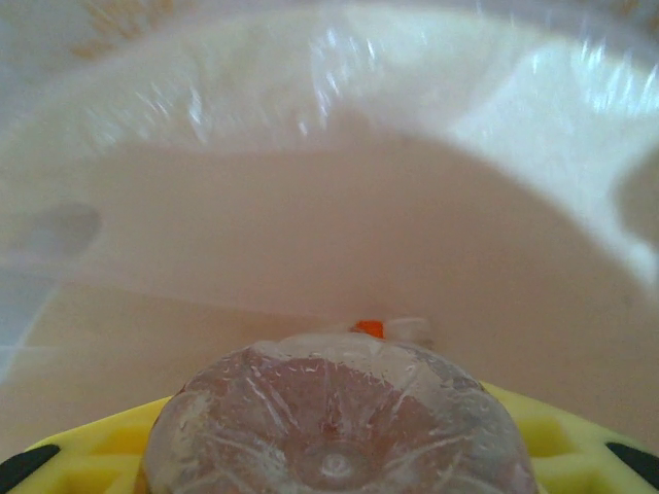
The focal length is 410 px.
Q: Measure the surface at (192, 167) to the surface at (145, 238), straight line. Give it in inches. Just the number.
A: 0.9
Q: Could you estimate how far the surface at (192, 167) is from the camera? Give it in inches. Just the number.
A: 4.6
Q: What's the camera's distance to the surface at (319, 183)? Give it in inches. Just the number.
A: 4.6
Q: the depth at the surface at (330, 428)? Give it in inches. Just the number.
A: 2.4
Q: For the log: distance between the surface at (330, 428) and the surface at (218, 185)? Give it in inches. Just the number.
A: 3.0
Q: How much distance separates the camera from the surface at (218, 185)? Give it in inches. Just the number.
A: 4.5
